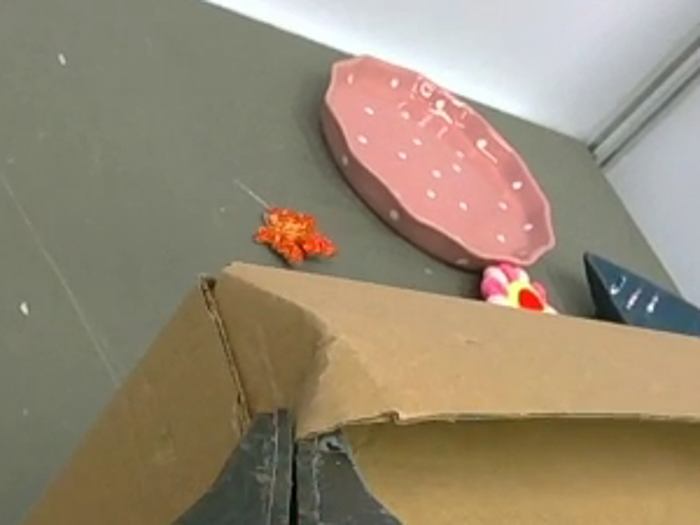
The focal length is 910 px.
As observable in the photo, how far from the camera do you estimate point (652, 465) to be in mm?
218

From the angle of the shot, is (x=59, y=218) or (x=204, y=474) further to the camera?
(x=59, y=218)

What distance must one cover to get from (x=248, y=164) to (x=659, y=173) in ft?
1.707

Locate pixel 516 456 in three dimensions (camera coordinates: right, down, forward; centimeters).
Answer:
(3.5, 4.1, 19.5)

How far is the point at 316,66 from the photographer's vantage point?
0.673 meters

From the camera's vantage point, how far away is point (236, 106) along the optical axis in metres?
0.573

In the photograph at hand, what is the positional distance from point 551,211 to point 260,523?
2.246 feet

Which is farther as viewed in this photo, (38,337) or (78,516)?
(38,337)

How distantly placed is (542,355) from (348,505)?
90mm

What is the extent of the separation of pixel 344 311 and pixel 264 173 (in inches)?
15.54

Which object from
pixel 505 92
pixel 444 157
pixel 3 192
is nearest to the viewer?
pixel 3 192

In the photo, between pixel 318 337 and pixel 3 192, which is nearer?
pixel 318 337

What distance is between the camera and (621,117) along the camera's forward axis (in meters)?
0.941

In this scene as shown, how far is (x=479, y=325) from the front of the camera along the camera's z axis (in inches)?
7.20

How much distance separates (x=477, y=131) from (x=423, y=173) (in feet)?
0.341

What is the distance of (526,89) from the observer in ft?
2.885

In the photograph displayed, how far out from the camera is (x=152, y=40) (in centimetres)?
56.8

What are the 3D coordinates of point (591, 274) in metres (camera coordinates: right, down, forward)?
(0.168, 0.009, 0.652)

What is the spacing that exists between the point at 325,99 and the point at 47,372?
30.5 cm

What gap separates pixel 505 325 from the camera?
0.190 metres

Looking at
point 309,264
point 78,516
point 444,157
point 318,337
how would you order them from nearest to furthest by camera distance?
point 318,337, point 78,516, point 309,264, point 444,157

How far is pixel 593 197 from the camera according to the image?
832 millimetres

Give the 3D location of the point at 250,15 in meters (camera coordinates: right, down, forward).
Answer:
(-0.076, -0.187, 0.701)
